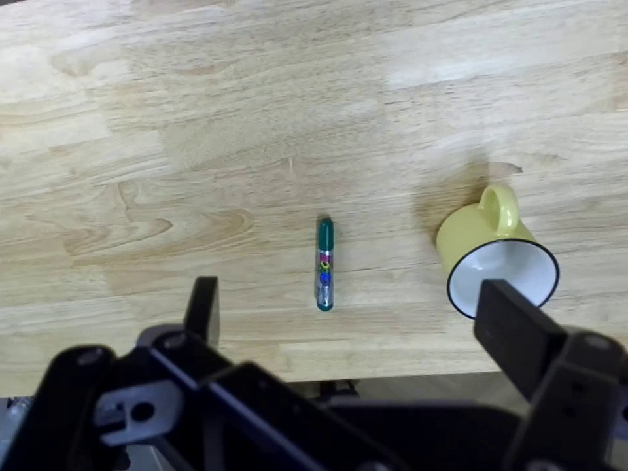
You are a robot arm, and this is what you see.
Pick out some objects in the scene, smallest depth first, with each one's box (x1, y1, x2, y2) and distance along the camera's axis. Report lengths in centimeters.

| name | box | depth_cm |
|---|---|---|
| yellow enamel mug | [436, 184, 559, 319] | 42.6 |
| green marker pen | [316, 218, 334, 311] | 55.5 |

